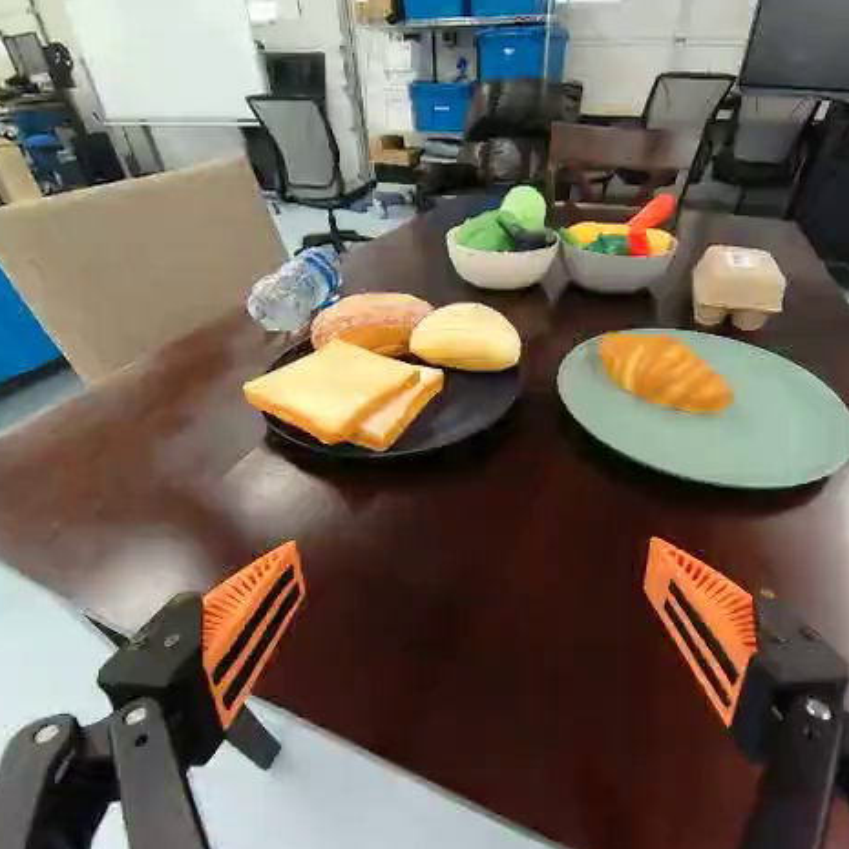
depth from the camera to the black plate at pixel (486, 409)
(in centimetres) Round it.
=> approximately 41 centimetres
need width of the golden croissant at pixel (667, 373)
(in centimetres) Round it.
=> approximately 7 centimetres
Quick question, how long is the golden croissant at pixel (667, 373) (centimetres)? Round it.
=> approximately 13 centimetres
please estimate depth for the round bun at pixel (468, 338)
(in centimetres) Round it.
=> approximately 43 centimetres
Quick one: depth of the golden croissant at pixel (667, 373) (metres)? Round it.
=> approximately 0.40 metres
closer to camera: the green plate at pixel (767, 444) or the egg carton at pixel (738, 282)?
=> the green plate
